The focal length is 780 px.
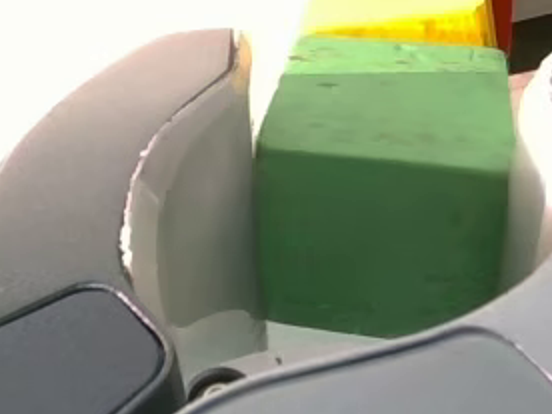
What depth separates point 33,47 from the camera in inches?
10.91

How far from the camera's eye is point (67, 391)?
2.63 inches

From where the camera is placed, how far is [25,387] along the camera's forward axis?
2.65 inches

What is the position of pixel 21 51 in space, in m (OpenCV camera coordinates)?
(-0.094, -0.057, 0.279)

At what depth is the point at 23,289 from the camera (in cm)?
7.5

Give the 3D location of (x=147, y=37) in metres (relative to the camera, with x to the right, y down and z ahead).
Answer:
(-0.045, -0.059, 0.265)

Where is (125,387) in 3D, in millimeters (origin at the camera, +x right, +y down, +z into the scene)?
(-13, 15, 67)

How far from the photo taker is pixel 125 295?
0.240 ft

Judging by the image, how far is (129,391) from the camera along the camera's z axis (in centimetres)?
6.6

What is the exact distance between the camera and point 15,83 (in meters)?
0.29

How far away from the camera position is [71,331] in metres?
0.07

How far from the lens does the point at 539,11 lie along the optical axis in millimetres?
234
